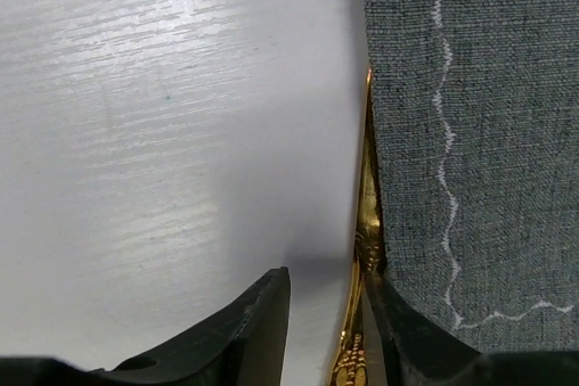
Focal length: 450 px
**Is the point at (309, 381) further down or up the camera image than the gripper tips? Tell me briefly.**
The point at (309, 381) is further down in the camera image.

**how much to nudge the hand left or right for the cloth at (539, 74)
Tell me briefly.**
6.6 cm to the right, roughly.

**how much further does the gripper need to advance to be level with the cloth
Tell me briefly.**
The cloth: 3.9 cm.

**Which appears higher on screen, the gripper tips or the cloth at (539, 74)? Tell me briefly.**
The cloth at (539, 74) is higher in the photo.

